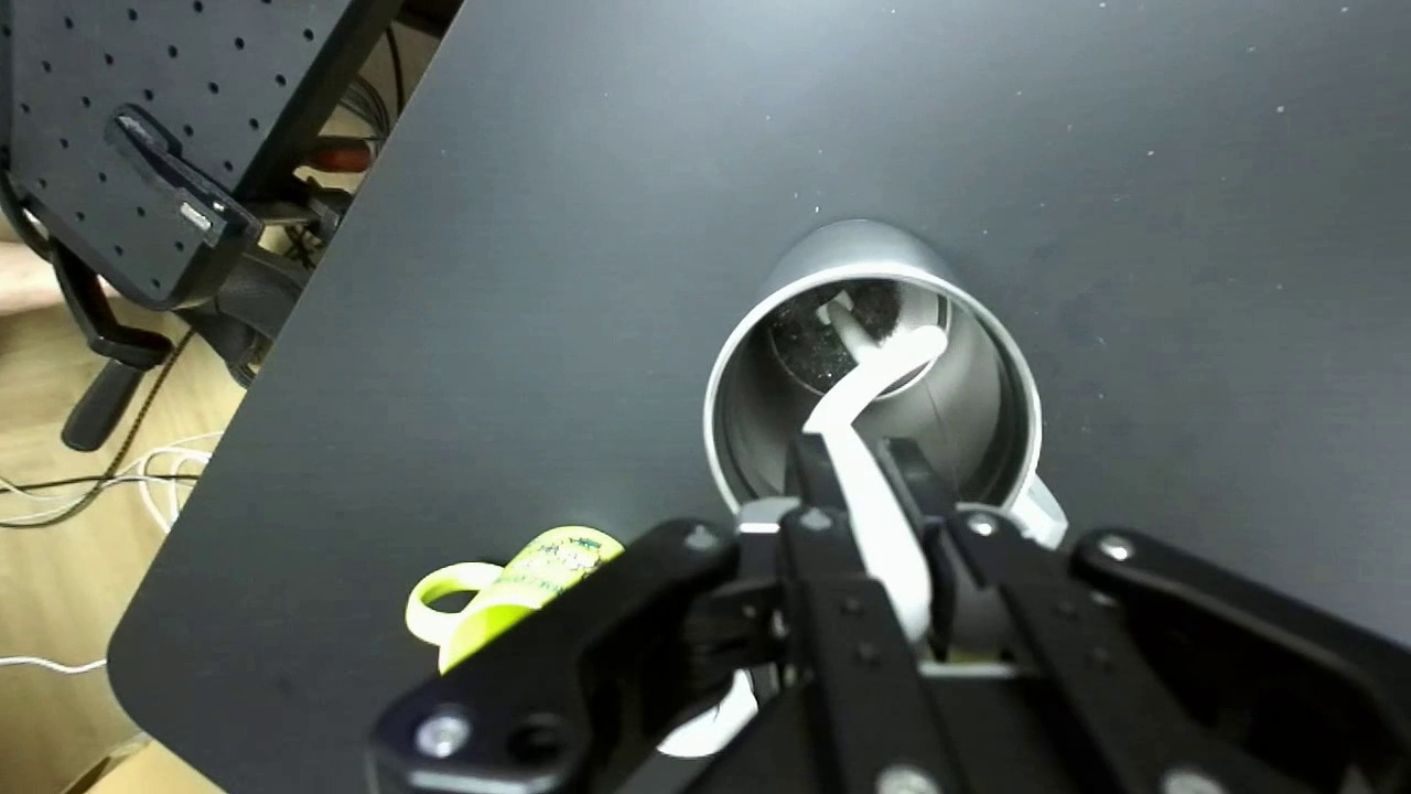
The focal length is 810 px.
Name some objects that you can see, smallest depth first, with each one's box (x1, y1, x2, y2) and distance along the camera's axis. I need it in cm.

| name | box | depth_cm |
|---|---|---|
| yellow green mug | [406, 526, 623, 673] | 44.1 |
| black perforated metal stand | [0, 0, 400, 449] | 45.9 |

